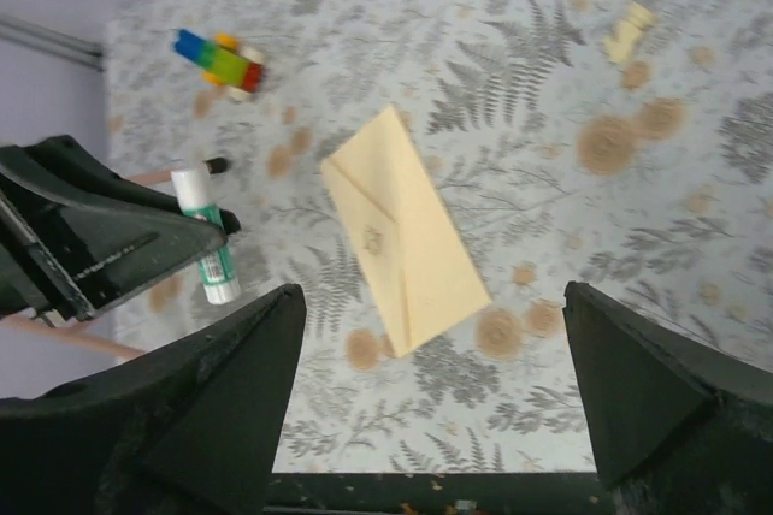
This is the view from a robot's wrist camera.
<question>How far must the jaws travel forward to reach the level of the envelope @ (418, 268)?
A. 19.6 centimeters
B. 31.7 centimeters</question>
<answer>A</answer>
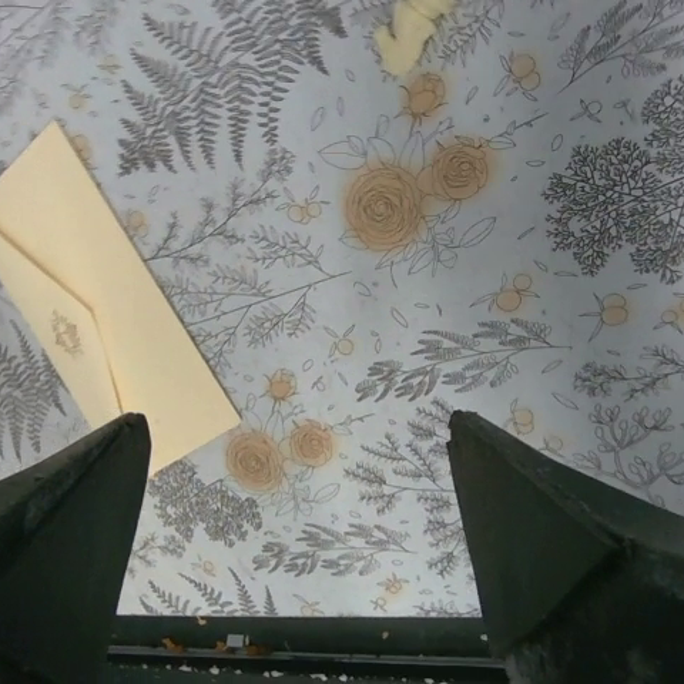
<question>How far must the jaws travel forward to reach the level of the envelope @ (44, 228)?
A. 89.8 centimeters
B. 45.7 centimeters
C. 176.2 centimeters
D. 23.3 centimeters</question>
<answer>D</answer>
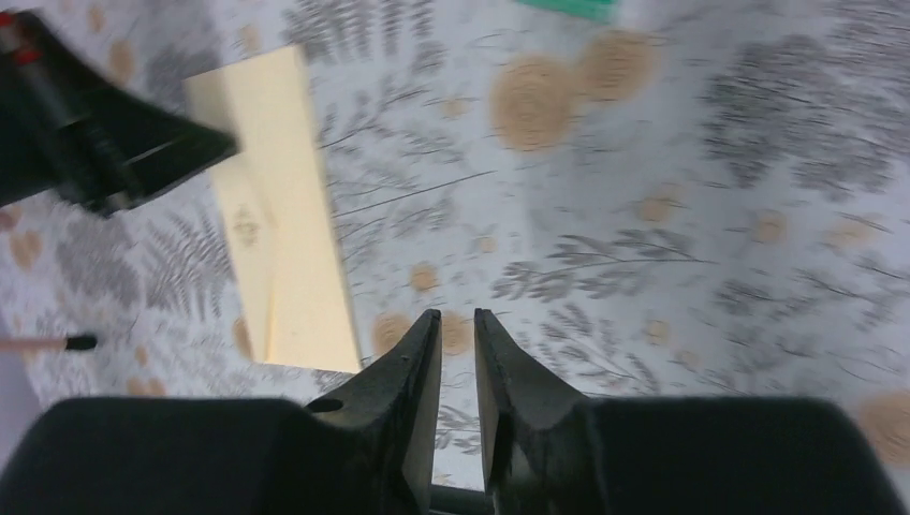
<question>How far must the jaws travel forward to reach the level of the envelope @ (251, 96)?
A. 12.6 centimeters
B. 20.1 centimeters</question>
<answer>B</answer>
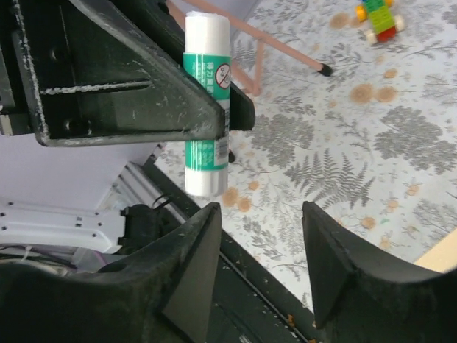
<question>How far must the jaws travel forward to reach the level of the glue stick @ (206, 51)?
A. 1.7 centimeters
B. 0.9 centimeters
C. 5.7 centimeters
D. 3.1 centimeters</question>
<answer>D</answer>
